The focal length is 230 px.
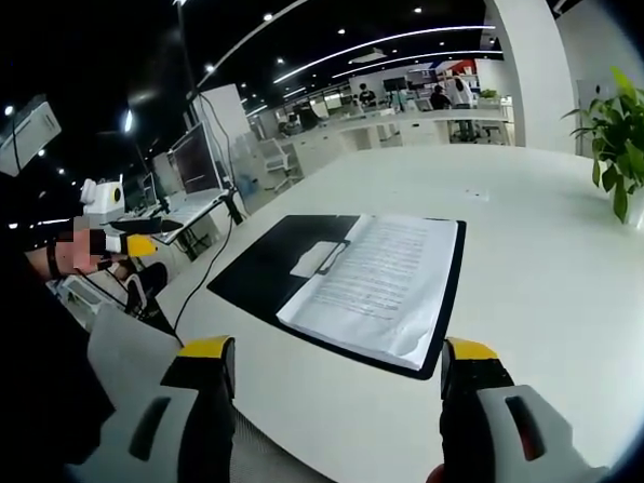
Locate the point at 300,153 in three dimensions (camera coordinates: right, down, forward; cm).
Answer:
(-29.4, -119.3, 295.0)

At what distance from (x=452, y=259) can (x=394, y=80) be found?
18.939 feet

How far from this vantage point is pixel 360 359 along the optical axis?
0.236m

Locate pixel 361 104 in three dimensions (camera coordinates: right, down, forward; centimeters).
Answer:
(90.4, -328.1, 469.1)

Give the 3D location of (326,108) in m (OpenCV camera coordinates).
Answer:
(0.084, -3.148, 4.761)

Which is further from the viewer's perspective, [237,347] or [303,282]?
[303,282]

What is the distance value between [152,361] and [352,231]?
1.518 ft

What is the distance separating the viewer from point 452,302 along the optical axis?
25.4 centimetres

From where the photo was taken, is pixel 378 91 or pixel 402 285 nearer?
pixel 402 285

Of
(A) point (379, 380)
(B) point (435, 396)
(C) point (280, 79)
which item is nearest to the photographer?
(B) point (435, 396)

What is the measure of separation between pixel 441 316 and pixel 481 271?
102mm

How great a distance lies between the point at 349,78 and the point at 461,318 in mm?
6012

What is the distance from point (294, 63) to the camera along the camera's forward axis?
159.02 inches

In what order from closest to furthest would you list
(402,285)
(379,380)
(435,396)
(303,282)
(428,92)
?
(435,396) < (379,380) < (402,285) < (303,282) < (428,92)

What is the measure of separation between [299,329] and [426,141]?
240.1cm

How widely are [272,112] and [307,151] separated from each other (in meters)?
2.584

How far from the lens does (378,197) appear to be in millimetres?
592

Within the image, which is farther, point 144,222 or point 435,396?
point 144,222

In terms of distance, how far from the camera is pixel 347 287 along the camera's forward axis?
329 millimetres

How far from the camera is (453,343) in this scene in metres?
0.087

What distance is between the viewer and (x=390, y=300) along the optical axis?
281 millimetres

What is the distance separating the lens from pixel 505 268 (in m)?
0.257

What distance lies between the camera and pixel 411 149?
36.98 inches
